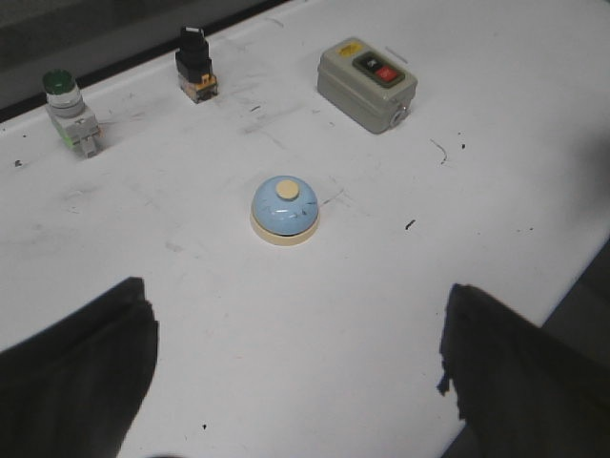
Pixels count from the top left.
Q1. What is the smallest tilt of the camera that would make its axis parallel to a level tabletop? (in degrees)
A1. 56°

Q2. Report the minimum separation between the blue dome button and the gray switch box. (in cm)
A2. 12.9 cm

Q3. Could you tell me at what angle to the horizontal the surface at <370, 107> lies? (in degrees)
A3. 90°

